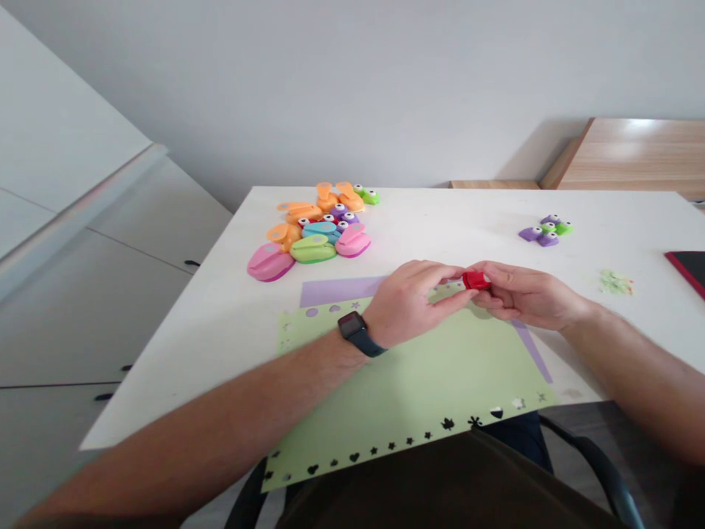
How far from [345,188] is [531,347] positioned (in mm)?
445

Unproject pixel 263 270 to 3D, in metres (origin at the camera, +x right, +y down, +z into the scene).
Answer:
(-0.117, 0.010, 0.380)

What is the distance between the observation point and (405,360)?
26.6cm

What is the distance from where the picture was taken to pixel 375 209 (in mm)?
455

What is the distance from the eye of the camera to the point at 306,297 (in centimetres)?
35.8

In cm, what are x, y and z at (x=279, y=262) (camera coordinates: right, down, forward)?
(-9.9, -0.4, 38.6)

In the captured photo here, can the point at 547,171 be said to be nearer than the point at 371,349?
No

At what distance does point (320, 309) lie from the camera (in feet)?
1.122

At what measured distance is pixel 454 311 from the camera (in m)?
0.229

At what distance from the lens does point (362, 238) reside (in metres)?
0.384

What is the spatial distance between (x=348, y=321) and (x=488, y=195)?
44.8 centimetres

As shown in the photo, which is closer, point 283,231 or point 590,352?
point 590,352

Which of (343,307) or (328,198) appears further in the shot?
(328,198)

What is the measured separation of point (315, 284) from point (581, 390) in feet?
1.265

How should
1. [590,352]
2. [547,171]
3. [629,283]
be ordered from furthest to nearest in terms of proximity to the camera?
1. [547,171]
2. [629,283]
3. [590,352]

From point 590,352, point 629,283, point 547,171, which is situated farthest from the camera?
point 547,171

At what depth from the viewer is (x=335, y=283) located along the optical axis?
363mm

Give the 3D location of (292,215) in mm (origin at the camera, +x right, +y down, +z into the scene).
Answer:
(-95, -110, 439)

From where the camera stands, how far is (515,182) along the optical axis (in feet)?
2.783

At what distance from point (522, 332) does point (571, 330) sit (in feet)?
0.225

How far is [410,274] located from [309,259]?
197 mm

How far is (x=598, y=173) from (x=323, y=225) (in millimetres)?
1150

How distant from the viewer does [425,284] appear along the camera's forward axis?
0.216 m
